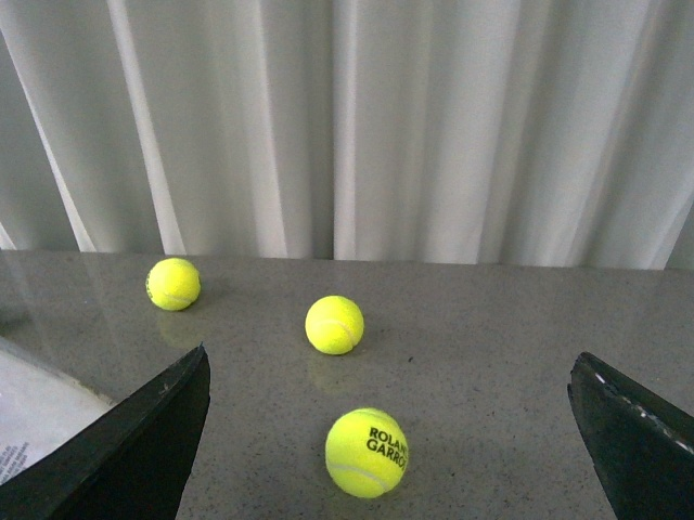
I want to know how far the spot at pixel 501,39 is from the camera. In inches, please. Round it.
approximately 21 inches
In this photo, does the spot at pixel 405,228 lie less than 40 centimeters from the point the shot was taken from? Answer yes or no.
no
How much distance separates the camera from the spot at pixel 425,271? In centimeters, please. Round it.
approximately 68 centimeters
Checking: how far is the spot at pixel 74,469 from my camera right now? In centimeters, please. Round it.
approximately 6 centimeters
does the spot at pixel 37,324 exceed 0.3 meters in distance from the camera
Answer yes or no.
yes
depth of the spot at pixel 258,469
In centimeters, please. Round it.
approximately 38 centimeters
